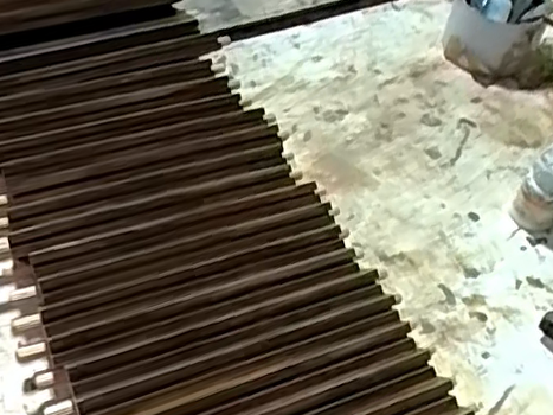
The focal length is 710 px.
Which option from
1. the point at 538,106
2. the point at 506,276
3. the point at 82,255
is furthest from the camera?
the point at 538,106

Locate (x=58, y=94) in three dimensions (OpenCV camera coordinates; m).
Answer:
(-0.154, -0.080, 0.495)

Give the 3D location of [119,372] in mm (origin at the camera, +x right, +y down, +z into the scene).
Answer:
(-80, 84, 358)

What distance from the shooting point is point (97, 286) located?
1.282 ft

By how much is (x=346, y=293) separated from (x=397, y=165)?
179 millimetres

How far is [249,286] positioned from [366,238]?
137 mm

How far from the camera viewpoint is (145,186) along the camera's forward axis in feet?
1.442

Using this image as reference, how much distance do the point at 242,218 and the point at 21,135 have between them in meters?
0.162

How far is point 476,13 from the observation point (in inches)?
24.65

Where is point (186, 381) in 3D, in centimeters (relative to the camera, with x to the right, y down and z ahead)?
(-4.6, 8.9, 36.0)

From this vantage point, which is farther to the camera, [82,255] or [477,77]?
[477,77]

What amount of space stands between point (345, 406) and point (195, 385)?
0.076 meters

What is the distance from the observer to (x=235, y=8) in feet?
2.133

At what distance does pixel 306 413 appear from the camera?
35.6 cm

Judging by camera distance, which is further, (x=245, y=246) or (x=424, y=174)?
(x=424, y=174)

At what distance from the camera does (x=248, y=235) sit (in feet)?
1.400

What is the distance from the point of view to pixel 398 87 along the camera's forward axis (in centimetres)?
61.5

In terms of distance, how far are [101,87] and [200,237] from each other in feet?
0.506

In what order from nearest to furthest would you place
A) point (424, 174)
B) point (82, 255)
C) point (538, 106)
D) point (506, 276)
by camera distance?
point (82, 255) < point (506, 276) < point (424, 174) < point (538, 106)

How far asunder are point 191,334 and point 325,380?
0.242 ft

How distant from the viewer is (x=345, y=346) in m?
0.383

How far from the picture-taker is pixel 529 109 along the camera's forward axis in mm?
621

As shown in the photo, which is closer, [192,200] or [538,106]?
[192,200]
